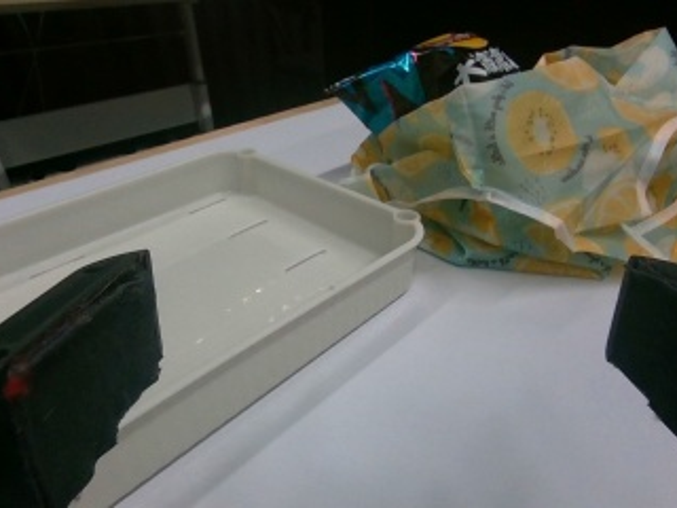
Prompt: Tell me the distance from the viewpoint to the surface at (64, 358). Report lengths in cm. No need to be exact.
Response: 6

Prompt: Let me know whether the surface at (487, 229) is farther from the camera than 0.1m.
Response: Yes.

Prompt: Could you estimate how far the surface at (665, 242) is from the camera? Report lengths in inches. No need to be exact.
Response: 12

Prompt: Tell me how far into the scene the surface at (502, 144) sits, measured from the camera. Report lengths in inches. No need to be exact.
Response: 10

